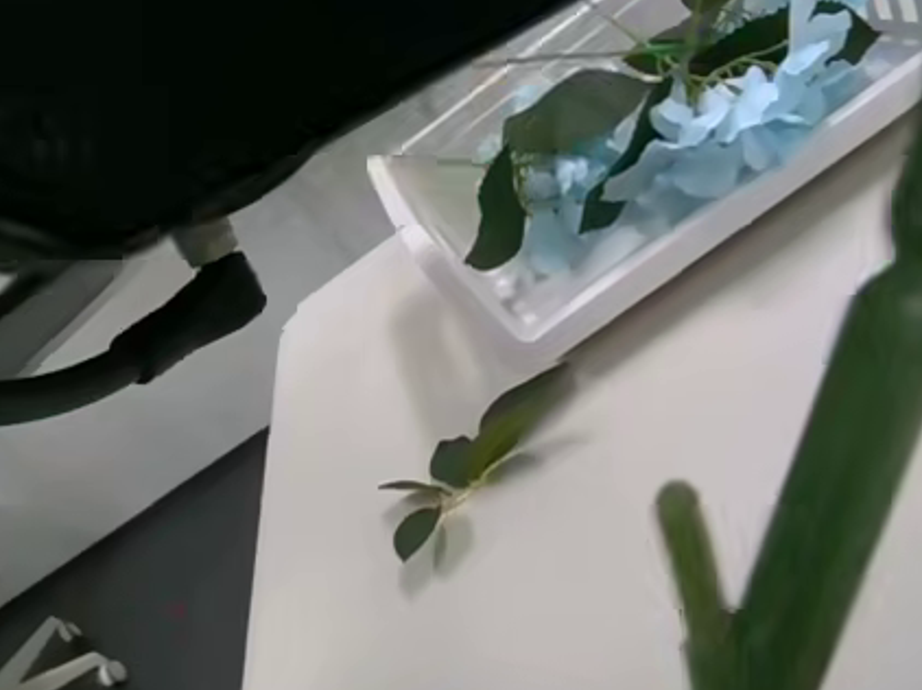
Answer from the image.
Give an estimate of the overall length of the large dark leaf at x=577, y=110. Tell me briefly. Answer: I'd put the large dark leaf at x=577, y=110 at 0.090 meters.
